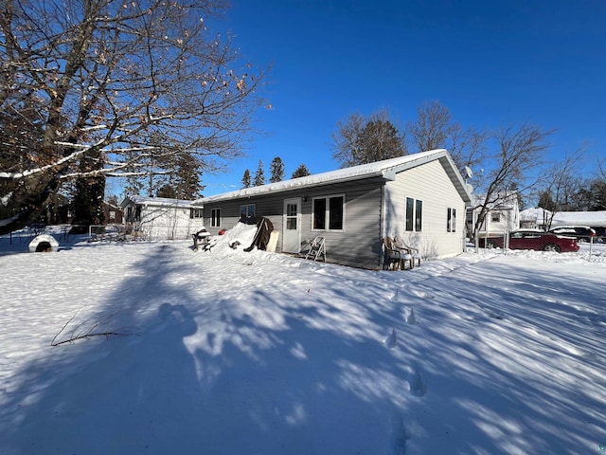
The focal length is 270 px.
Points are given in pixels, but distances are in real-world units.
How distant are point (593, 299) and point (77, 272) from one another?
11799 millimetres

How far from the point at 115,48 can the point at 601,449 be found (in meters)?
8.25

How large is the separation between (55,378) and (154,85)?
4939 mm

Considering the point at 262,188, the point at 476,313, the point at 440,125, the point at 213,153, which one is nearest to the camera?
the point at 476,313

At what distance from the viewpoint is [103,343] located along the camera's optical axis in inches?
124

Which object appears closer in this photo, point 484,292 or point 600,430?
point 600,430

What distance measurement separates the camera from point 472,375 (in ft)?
8.67

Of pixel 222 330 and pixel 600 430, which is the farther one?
pixel 222 330

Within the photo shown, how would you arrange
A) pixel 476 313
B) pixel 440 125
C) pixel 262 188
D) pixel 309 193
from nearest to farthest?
pixel 476 313 → pixel 309 193 → pixel 262 188 → pixel 440 125

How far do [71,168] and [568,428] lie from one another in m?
12.5

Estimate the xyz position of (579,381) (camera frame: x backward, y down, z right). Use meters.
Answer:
(-2.62, 1.47, 2.65)

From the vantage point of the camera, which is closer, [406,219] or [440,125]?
[406,219]

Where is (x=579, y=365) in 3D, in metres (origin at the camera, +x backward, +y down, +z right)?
(-2.91, 1.46, 2.94)

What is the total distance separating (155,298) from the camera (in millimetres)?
5035

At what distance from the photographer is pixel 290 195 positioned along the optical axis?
11312 mm

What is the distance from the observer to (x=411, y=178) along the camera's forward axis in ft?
31.1

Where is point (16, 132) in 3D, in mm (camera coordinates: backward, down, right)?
(-5281, -1830, -5508)

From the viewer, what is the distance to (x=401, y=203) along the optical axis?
9.04 metres

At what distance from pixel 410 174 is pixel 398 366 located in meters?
7.87

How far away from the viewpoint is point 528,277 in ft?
24.7

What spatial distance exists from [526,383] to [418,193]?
26.6 ft

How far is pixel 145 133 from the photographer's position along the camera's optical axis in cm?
726

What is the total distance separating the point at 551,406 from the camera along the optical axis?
7.39 ft
